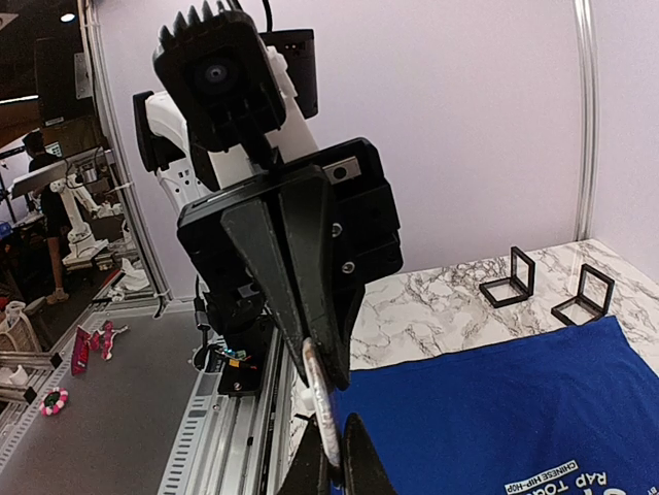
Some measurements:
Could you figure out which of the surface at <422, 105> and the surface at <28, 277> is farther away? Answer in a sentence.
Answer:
Out of the surface at <422, 105> and the surface at <28, 277>, the one further from the camera is the surface at <28, 277>.
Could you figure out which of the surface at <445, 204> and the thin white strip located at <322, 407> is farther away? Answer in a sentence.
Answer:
Out of the surface at <445, 204> and the thin white strip located at <322, 407>, the one further from the camera is the surface at <445, 204>.
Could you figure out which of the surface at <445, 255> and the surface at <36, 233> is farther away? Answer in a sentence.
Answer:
Out of the surface at <445, 255> and the surface at <36, 233>, the one further from the camera is the surface at <36, 233>.
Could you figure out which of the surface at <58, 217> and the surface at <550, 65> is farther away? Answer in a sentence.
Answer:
Out of the surface at <58, 217> and the surface at <550, 65>, the one further from the camera is the surface at <58, 217>.
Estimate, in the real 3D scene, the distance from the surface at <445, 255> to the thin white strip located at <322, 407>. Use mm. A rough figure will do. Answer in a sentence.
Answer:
A string stretched from the surface at <445, 255> to the thin white strip located at <322, 407> would measure 718 mm.
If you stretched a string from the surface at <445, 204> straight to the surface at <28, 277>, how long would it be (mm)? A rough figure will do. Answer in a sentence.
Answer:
The direct distance between the surface at <445, 204> and the surface at <28, 277> works out to 4050 mm.
